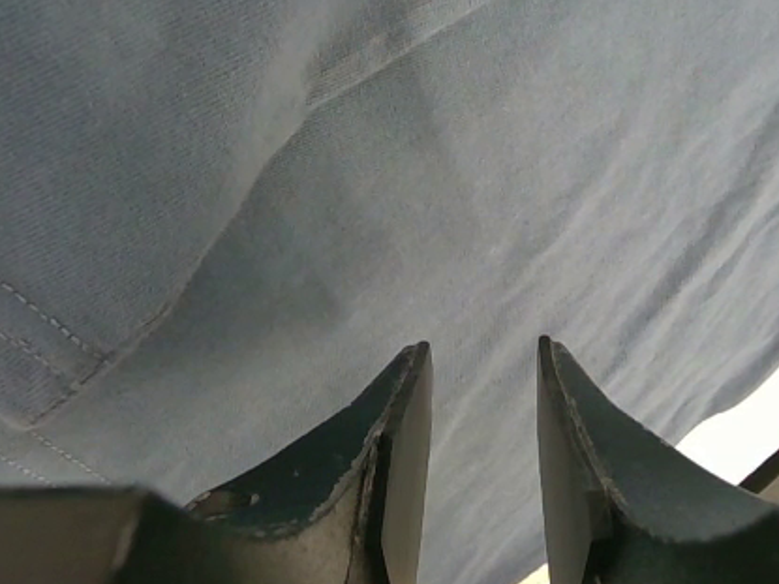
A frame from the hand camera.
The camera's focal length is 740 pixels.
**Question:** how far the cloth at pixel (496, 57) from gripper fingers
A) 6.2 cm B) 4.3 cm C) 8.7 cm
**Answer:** A

